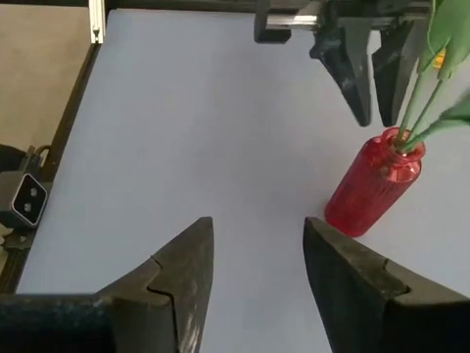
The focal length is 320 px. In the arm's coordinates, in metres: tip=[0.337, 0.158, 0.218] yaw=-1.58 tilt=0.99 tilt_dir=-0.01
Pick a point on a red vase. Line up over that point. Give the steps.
Red vase: pixel (384, 172)
Going straight down, the gripper lands at: (242, 343)
Error right in the image ≈ 0.113 m
Error up in the image ≈ 0.106 m
Image right, in the arm's axes = (cos(yaw), sin(yaw)) = (cos(-1.58), sin(-1.58)) = (-0.009, -1.000)
Image up, in the arm's axes = (-sin(yaw), cos(yaw)) = (1.000, -0.009)
Move = error right × image right + error up × image up = 0.113 × (-0.009, -1.000) + 0.106 × (1.000, -0.009) = (0.105, -0.114) m
New position = tip + move = (0.337, 0.158) + (0.105, -0.114) = (0.442, 0.044) m
Length of the move = √(0.105² + (-0.114)²) = 0.155 m
Lined up to begin with (within 0.02 m)? 0.155 ≥ 0.02, so no
